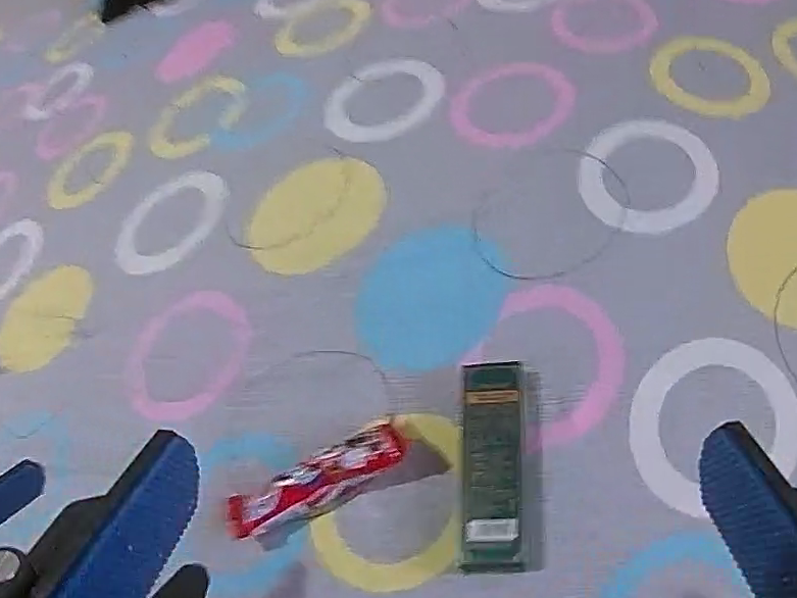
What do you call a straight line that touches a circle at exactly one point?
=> A straight line that touches a circle at exactly one point is called a tangent.
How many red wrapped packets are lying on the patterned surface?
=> One
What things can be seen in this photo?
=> A red wrapped packet, a dark green box, a circle-patterned cloth and blue gripper fingers
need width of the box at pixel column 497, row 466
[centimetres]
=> 3.4 centimeters
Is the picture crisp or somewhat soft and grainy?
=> Somewhat soft and grainy
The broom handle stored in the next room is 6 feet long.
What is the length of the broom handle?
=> 6 feet
